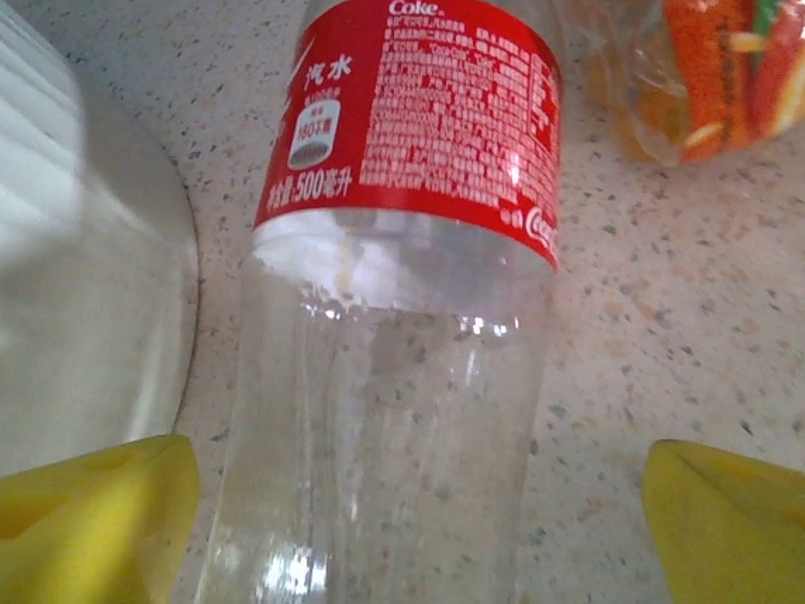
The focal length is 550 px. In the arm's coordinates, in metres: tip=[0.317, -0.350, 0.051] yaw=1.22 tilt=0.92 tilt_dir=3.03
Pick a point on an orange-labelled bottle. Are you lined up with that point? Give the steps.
Orange-labelled bottle: pixel (721, 28)
Spot straight below the gripper: (418, 466)
Gap right in the image ≈ 0.056 m
Gap up in the image ≈ 0.065 m
Image right, in the arm's axes = (cos(yaw), sin(yaw)) = (cos(1.22), sin(1.22)) = (0.344, 0.939)
Image up, in the arm's axes = (-sin(yaw), cos(yaw)) = (-0.939, 0.344)
Move = gap right · image right + gap up · image up = 0.056 · (0.344, 0.939) + 0.065 · (-0.939, 0.344) = (-0.042, 0.075) m
Goal = tip + move = (0.317, -0.350) + (-0.042, 0.075) = (0.275, -0.275) m
Length of the move = √((-0.042)² + 0.075²) = 0.086 m
Lined up (within 0.02 m)? 0.086 ≥ 0.02, so no
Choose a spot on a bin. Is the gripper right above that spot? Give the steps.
Bin: pixel (47, 280)
Spot straight below the gripper: (418, 466)
Gap right in the image ≈ -0.076 m
Gap up in the image ≈ 0.037 m
Image right, in the arm's axes = (cos(yaw), sin(yaw)) = (cos(1.22), sin(1.22)) = (0.344, 0.939)
Image up, in the arm's axes = (-sin(yaw), cos(yaw)) = (-0.939, 0.344)
Move = gap right · image right + gap up · image up = -0.076 · (0.344, 0.939) + 0.037 · (-0.939, 0.344) = (-0.061, -0.059) m
Goal = tip + move = (0.317, -0.350) + (-0.061, -0.059) = (0.256, -0.409) m
Length of the move = √((-0.061)² + (-0.059)²) = 0.085 m
Lined up (within 0.02 m)? 0.085 ≥ 0.02, so no
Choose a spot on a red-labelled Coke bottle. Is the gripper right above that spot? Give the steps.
Red-labelled Coke bottle: pixel (404, 280)
Spot straight below the gripper: (418, 466)
Gap right in the image ≈ 0.004 m
Gap up in the image ≈ 0.027 m
Image right, in the arm's axes = (cos(yaw), sin(yaw)) = (cos(1.22), sin(1.22)) = (0.344, 0.939)
Image up, in the arm's axes = (-sin(yaw), cos(yaw)) = (-0.939, 0.344)
Move = gap right · image right + gap up · image up = 0.004 · (0.344, 0.939) + 0.027 · (-0.939, 0.344) = (-0.024, 0.013) m
Goal = tip + move = (0.317, -0.350) + (-0.024, 0.013) = (0.293, -0.337) m
Length of the move = √((-0.024)² + 0.013²) = 0.027 m
Lined up (within 0.02 m)? 0.027 ≥ 0.02, so no
